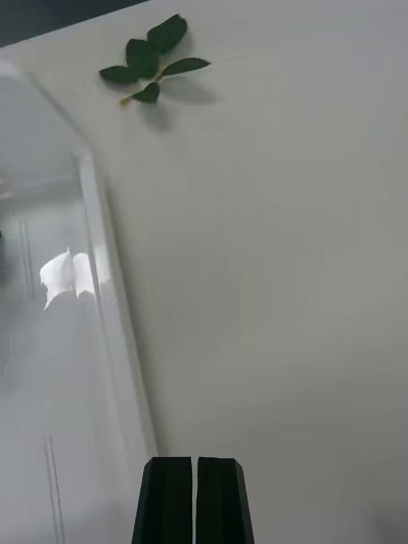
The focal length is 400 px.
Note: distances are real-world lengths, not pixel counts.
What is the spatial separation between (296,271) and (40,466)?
0.246 meters

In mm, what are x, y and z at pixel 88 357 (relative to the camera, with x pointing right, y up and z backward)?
(-88, -65, -303)

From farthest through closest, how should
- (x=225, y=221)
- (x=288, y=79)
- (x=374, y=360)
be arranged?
(x=288, y=79) → (x=225, y=221) → (x=374, y=360)

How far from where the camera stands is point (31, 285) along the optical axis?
1.050 feet

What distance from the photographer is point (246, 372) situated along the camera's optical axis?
31.4cm

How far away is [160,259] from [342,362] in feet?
0.559

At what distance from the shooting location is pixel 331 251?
1.156ft

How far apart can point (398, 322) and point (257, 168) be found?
18.4 cm

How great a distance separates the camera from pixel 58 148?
12.66 inches

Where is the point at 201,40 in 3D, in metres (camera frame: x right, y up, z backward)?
(-0.002, 0.253, -0.432)

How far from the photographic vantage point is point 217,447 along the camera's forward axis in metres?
0.295

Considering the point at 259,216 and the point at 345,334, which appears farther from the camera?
the point at 259,216

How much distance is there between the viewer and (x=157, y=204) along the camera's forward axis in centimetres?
36.1

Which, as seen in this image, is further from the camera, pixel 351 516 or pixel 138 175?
pixel 138 175

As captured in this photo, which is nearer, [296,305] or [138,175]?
[296,305]

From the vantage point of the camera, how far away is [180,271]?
0.340 metres

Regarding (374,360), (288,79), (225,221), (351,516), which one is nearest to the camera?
(351,516)

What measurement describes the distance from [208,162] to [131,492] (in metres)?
0.281

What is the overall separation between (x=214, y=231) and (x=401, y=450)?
0.738ft

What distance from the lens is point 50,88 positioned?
402 mm

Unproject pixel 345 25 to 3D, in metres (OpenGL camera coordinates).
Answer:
(0.159, 0.279, -0.448)

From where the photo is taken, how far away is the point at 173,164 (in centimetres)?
37.6

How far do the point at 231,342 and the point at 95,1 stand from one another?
1.594 meters
